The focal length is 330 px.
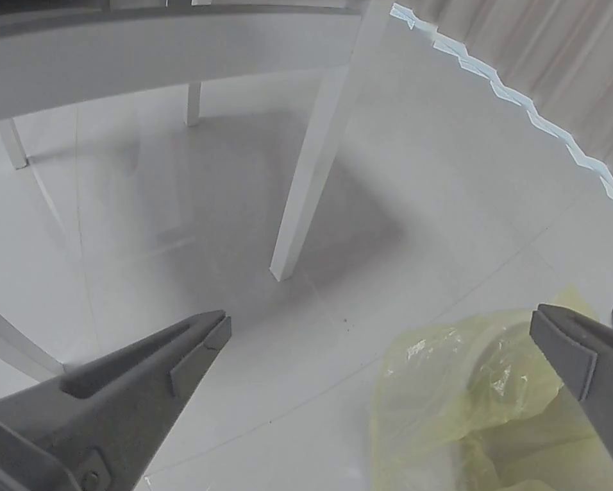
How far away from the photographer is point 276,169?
2.071ft

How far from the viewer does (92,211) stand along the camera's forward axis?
497mm

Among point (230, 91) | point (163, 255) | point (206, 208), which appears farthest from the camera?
point (230, 91)

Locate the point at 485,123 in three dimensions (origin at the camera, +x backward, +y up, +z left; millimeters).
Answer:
(-942, 385, -593)

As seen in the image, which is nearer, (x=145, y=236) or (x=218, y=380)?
(x=218, y=380)

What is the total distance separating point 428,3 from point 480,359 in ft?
5.583

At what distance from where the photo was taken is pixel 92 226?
0.485 meters

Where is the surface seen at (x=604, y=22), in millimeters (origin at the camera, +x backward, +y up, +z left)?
(-671, 718, -1032)

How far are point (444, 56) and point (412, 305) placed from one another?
4.025 ft

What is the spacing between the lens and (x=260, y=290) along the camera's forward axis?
50.0 cm

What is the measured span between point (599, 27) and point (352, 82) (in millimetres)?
1244

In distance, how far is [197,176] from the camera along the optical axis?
579mm

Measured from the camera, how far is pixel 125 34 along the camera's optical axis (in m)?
0.125

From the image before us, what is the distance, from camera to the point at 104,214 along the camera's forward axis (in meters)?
0.500

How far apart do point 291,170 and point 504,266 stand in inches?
18.69

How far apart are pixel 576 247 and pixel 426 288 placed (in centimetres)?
50.4

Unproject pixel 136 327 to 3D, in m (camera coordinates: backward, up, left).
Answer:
(-0.432, -0.114, 0.221)

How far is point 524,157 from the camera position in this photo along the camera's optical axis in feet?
2.883

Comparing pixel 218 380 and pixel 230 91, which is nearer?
pixel 218 380

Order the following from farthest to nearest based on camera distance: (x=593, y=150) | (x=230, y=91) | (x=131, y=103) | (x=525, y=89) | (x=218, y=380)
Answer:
(x=525, y=89) > (x=593, y=150) > (x=230, y=91) > (x=131, y=103) > (x=218, y=380)

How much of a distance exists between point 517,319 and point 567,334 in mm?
237

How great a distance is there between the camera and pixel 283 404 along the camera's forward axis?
423 mm
